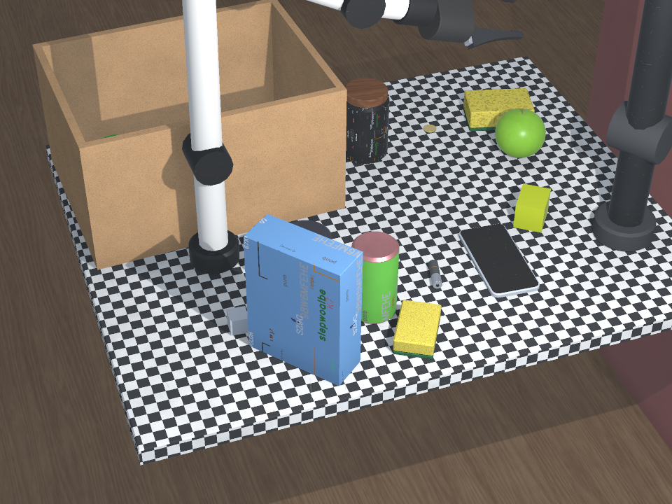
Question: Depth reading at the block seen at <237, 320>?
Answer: Its depth is about 1.77 m.

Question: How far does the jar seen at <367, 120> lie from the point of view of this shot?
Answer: 2.04 m or so.

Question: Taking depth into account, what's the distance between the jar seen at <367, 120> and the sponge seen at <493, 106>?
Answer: They're about 0.25 m apart.

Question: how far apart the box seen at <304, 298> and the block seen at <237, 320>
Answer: Looks like 0.16 m.

